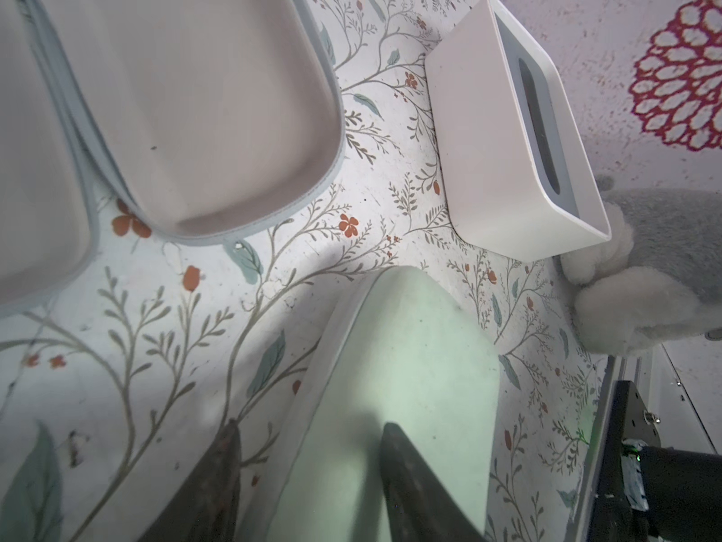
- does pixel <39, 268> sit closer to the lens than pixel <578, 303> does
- yes
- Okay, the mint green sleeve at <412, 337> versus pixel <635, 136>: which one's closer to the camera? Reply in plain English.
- Should be the mint green sleeve at <412, 337>.
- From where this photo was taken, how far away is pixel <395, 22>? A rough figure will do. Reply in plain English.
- 0.26 metres from the camera.
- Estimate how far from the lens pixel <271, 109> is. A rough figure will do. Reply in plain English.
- Its depth is about 0.12 metres.
